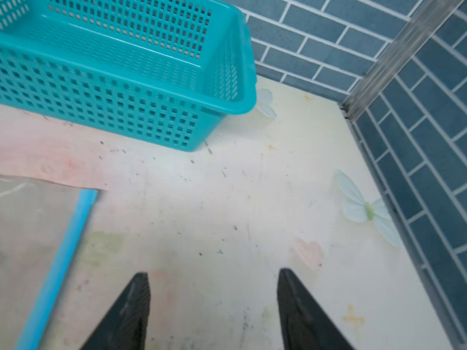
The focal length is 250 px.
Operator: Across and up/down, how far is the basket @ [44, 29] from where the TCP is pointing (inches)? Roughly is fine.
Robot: Left 10 inches, up 2 inches.
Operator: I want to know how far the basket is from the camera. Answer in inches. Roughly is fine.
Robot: ~15 inches.
